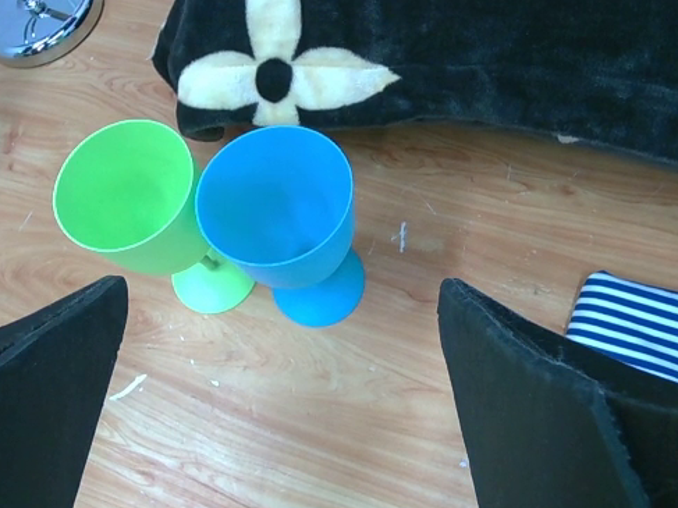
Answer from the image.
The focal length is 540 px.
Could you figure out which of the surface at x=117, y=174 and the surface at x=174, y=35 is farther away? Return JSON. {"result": "surface at x=174, y=35"}
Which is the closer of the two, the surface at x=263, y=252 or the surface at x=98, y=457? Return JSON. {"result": "surface at x=263, y=252"}
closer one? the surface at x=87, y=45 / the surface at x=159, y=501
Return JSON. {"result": "surface at x=159, y=501"}
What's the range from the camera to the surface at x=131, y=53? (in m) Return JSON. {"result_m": 0.538}
